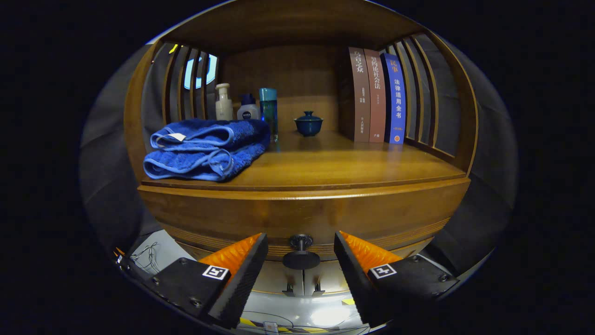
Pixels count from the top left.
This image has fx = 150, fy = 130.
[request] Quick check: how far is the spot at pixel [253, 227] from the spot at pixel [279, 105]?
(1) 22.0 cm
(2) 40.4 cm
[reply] 2
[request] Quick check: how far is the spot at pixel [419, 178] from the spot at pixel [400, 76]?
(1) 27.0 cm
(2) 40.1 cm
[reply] 1
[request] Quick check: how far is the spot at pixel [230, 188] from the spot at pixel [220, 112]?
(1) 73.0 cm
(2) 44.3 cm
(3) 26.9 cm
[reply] 3
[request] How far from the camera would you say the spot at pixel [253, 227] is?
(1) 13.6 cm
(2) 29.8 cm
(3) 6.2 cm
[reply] 1
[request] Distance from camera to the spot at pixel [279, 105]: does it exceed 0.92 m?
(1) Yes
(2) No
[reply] 2
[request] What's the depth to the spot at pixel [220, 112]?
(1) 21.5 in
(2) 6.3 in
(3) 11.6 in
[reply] 3
